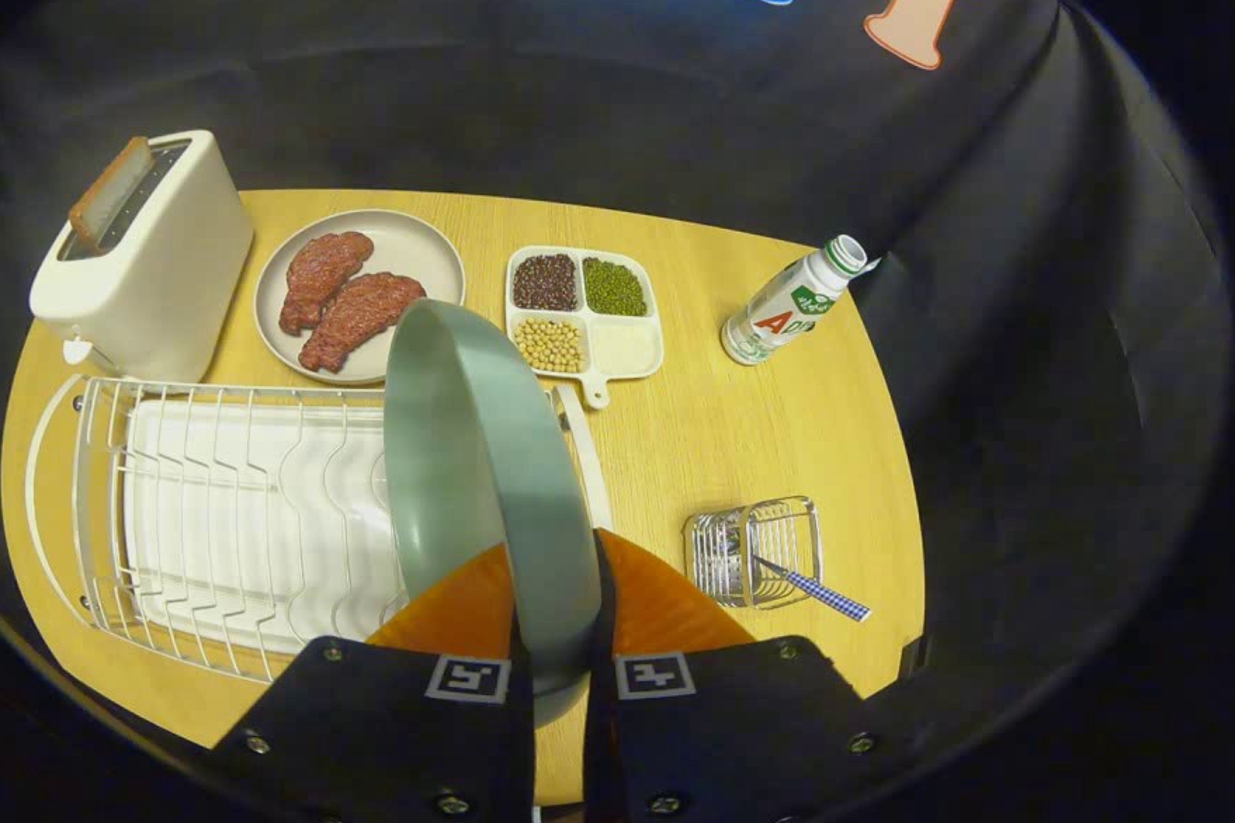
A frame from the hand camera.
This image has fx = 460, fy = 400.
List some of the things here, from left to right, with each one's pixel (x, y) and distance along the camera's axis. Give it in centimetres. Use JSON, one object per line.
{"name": "white divided tray", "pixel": [259, 527], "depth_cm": 27.6}
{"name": "white round plate", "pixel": [405, 245], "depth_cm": 44.0}
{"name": "white divided tray", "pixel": [613, 347], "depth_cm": 43.9}
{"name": "metal wire basket", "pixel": [721, 547], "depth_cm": 32.2}

